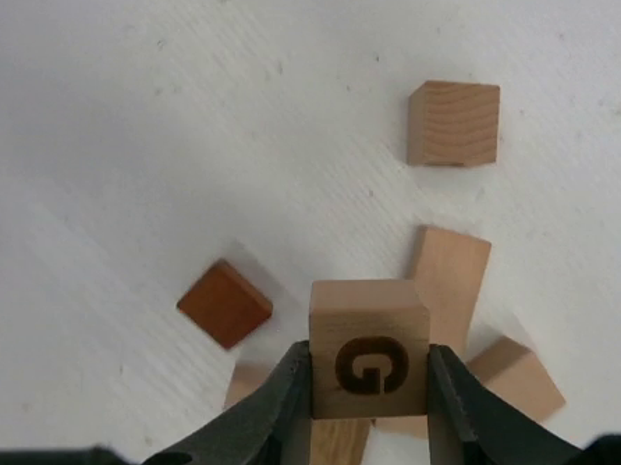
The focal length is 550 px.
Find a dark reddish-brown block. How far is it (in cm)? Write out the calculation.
Location: (224, 304)
Edge pixels: (198, 280), (254, 332)
Size in the image = sqrt((254 - 198)^2 + (332 - 280)^2) = 76 px
True size ≈ 2.7 cm
Distance = focal length * true size / size in the image = 550 * 2.7 / 76 = 19.5 cm
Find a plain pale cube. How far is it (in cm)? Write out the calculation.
Location: (454, 123)
Edge pixels: (407, 123), (497, 123)
Size in the image = 497 - 407 = 90 px
True size ≈ 3.3 cm
Distance = focal length * true size / size in the image = 550 * 3.3 / 90 = 20.2 cm
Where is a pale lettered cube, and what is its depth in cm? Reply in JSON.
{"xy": [369, 350], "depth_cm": 13.2}
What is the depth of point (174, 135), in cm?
19.2
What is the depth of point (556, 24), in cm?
20.5
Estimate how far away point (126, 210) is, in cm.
19.3
